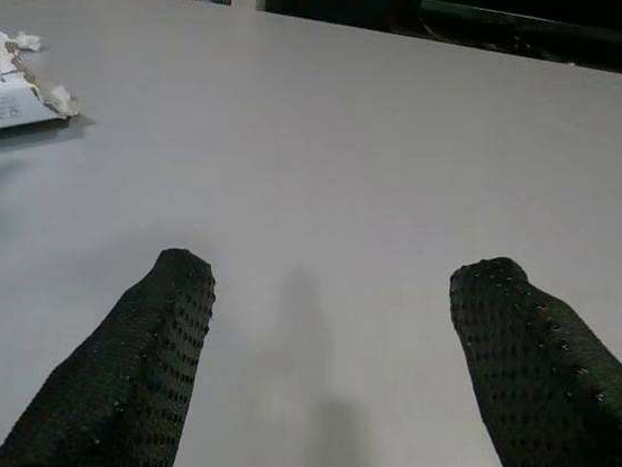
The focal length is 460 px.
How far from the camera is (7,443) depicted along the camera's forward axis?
0.169 feet

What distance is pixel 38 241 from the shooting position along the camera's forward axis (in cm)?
21.7

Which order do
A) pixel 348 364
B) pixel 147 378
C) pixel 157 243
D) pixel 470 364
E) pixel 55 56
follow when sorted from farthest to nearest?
1. pixel 55 56
2. pixel 157 243
3. pixel 348 364
4. pixel 470 364
5. pixel 147 378

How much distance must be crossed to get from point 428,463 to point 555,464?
10.6cm

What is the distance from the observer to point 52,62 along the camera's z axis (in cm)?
41.3

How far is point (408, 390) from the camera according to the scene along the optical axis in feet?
0.595

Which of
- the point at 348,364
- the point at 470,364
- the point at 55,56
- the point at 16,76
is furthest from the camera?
the point at 55,56

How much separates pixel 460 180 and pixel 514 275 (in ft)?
0.844

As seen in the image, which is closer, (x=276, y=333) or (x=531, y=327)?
(x=531, y=327)

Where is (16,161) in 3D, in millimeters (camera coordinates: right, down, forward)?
(-179, -44, 272)

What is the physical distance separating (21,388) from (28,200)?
0.409 ft

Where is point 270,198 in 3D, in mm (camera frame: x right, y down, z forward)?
(-25, -21, 276)

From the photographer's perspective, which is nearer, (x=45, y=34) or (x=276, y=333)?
(x=276, y=333)

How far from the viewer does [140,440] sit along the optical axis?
60 mm

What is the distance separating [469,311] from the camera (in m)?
0.094

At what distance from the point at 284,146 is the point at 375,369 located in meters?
0.195

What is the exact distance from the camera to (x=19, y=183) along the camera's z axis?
254 mm

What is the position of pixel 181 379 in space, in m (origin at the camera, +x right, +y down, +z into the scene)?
(-0.022, 0.024, 0.075)

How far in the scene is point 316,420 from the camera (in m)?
0.165

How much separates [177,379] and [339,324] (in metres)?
0.135

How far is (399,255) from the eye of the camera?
0.815ft

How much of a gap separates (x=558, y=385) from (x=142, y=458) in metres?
0.058

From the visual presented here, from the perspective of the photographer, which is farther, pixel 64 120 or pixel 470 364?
pixel 64 120
